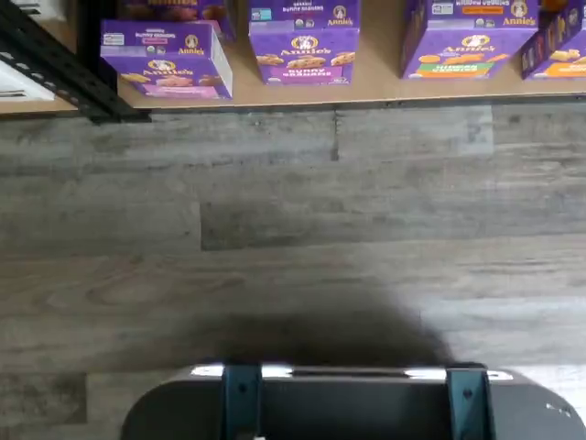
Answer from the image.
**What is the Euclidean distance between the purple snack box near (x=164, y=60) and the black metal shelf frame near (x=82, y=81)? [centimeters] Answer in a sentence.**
Taking depth into account, the purple snack box near (x=164, y=60) and the black metal shelf frame near (x=82, y=81) are 13.6cm apart.

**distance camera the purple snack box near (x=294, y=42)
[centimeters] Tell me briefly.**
The depth of the purple snack box near (x=294, y=42) is 71.8cm.

